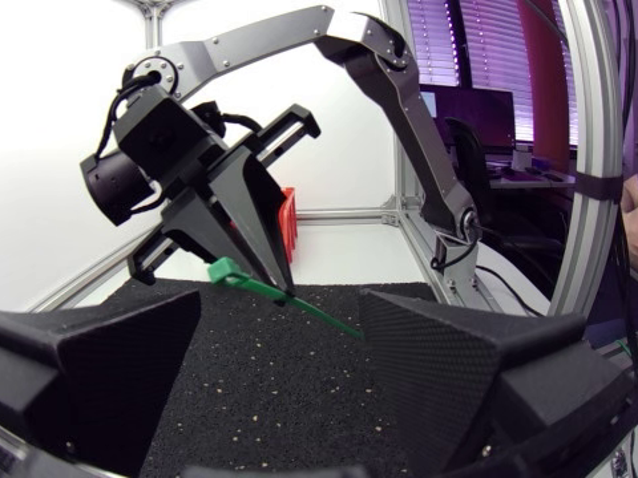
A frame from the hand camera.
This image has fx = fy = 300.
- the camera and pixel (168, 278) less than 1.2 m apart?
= yes
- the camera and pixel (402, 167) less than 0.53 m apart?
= no
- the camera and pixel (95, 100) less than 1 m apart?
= yes
